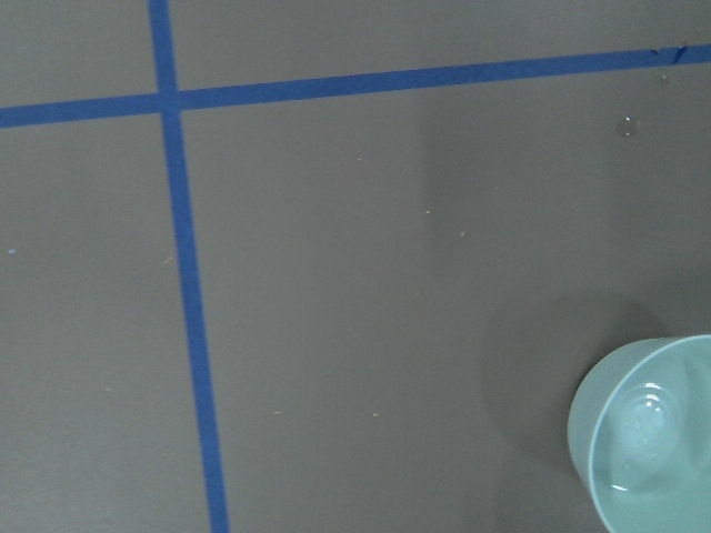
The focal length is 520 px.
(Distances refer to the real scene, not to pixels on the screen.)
straight-line distance pixel (172, 235) to pixel (488, 334):
181 mm.
range pixel (387, 362) to pixel (629, 211):
163 mm.
pixel (157, 275) camera range:
272 mm.
line length pixel (17, 104) to pixel (46, 54):
29 mm.
